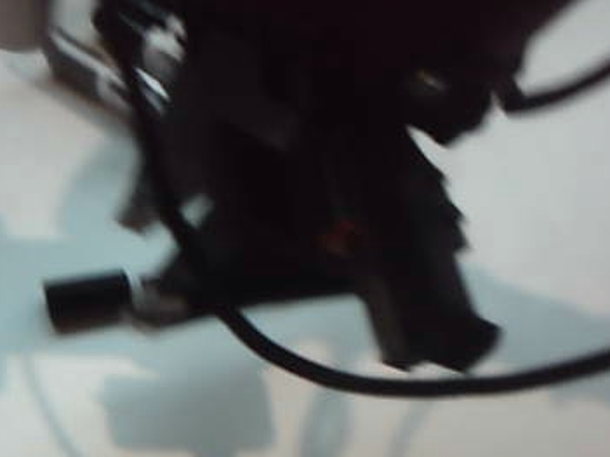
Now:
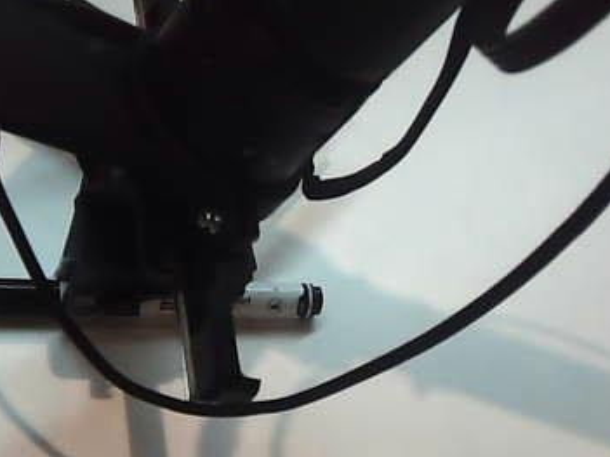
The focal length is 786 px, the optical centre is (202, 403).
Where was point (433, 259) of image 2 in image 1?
[539, 270]
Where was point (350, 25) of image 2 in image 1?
moved
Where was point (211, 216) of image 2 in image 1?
moved
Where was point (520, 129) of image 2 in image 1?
out of view
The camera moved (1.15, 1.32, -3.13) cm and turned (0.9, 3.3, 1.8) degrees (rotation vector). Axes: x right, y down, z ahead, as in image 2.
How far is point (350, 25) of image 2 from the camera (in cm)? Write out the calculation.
Match in image 1: it moved, so can't triangulate
Depth ~ 18.5 cm
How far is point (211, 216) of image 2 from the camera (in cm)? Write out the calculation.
Match in image 1: it moved, so can't triangulate
Depth ~ 23.4 cm
